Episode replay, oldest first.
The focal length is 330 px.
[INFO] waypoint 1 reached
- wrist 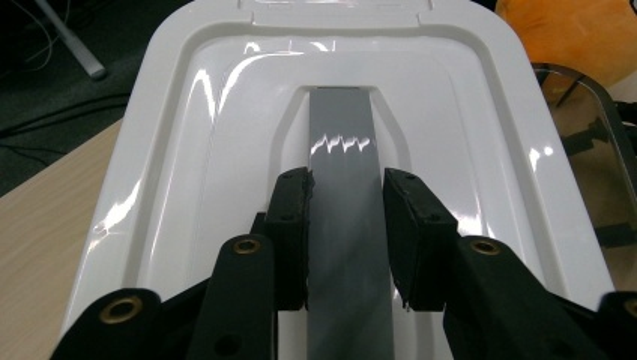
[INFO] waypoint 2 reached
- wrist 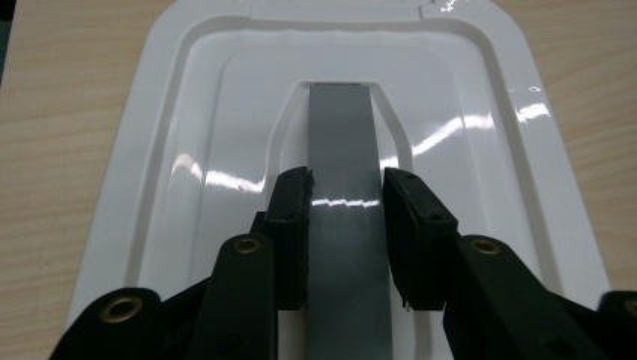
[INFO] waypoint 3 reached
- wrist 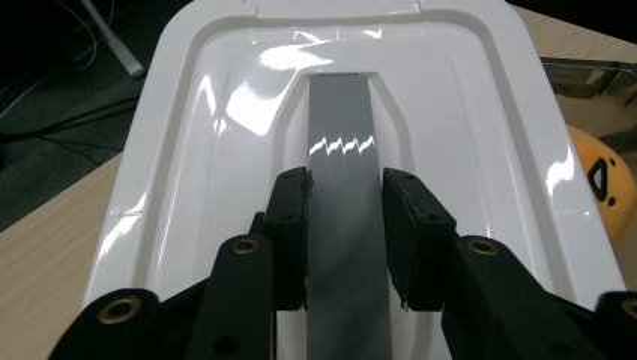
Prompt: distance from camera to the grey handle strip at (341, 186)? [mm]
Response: The depth is 101 millimeters.

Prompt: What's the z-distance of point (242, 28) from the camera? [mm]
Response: Maybe 160 millimeters.

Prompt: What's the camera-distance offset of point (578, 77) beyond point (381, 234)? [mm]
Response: Around 149 millimeters deeper.

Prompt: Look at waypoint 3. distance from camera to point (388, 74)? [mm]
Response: Approximately 139 millimeters.

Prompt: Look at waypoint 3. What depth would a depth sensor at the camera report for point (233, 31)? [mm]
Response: 160 millimeters.

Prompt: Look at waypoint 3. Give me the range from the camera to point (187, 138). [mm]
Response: Looks like 128 millimeters.

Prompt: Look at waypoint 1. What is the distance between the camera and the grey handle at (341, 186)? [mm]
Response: About 117 millimeters from the camera.

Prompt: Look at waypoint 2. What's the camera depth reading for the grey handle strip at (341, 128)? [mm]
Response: Around 139 millimeters.

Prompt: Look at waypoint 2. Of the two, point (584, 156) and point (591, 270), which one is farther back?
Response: Point (584, 156) sits farther back.

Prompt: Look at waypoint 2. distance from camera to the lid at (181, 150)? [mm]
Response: Somewhere near 150 millimeters.

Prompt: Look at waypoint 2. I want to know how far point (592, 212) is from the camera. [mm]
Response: Point (592, 212) sits about 161 millimeters away.

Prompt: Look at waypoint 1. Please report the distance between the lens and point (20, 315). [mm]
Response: 289 millimeters from the camera.

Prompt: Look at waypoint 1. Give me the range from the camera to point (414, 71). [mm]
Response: Roughly 187 millimeters.

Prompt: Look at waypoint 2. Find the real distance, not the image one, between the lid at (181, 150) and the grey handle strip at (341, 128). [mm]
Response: Straight line: 75 millimeters.

